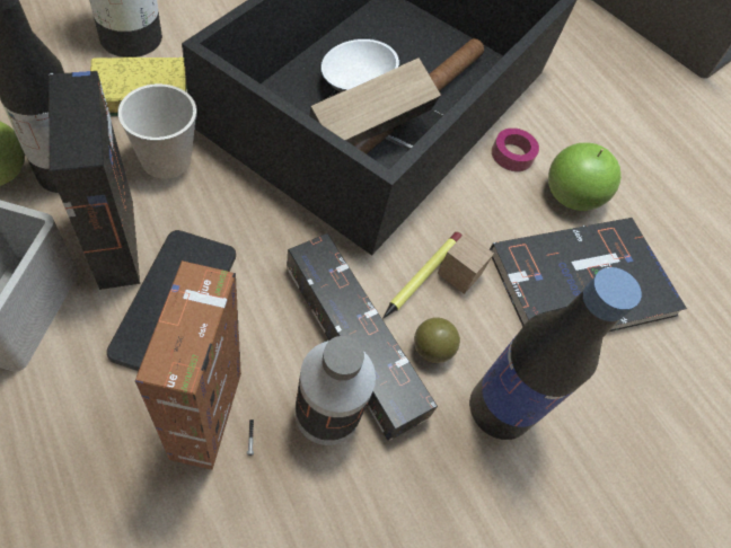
Q: what depth is the box seen at (91, 177) at
Use metres.
A: 0.476 metres
Q: What's the range from the camera to the bowl seen at (358, 63) (metres)?
A: 0.792 metres
Q: Is the point at (467, 512) located more distant from the camera compared to the bottle seen at (551, 356)? Reply YES or NO.
A: YES
Q: Find the distance between the bottle seen at (551, 356) and the box seen at (91, 177). Use metres.
A: 0.361 metres
Q: how far away is the point at (267, 5) from the camera in this shot
Use metres.
A: 0.688 metres
